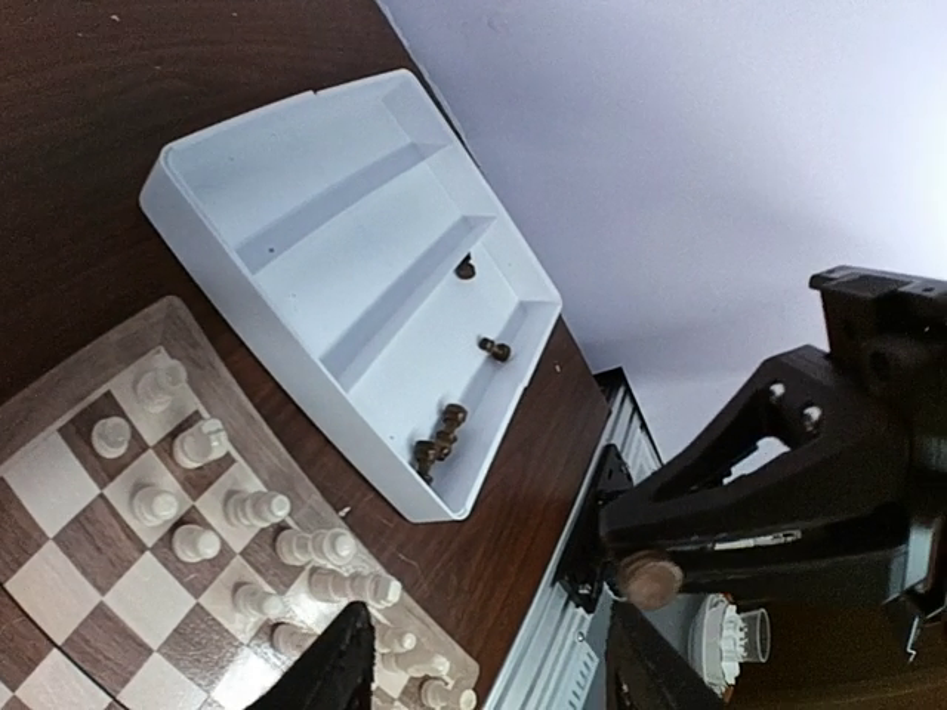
the board near x=145, y=620 horizontal offset from tool tip: 14 cm to the left
the white two-compartment tray near x=323, y=213 offset from fingertips along pointing direction: 27 cm
side shift to align with the white two-compartment tray near x=323, y=213: 12 cm to the left
the board near x=145, y=620 depth: 15 cm
